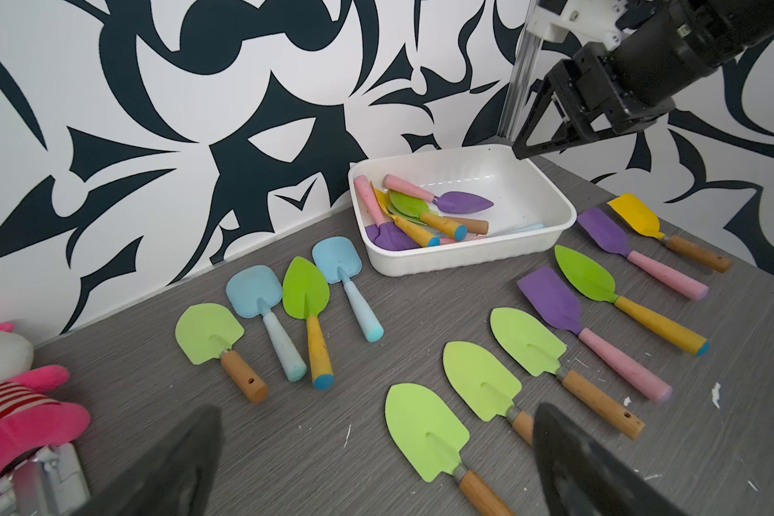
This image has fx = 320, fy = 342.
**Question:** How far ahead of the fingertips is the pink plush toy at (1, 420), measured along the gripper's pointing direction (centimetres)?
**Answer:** 14.1 cm more.

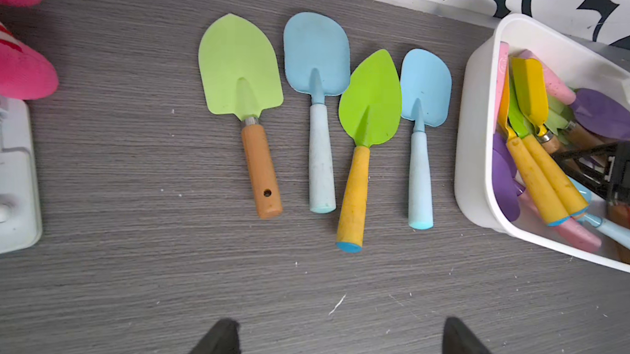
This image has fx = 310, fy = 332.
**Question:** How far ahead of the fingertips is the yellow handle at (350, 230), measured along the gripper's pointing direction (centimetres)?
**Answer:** 16.6 cm more.

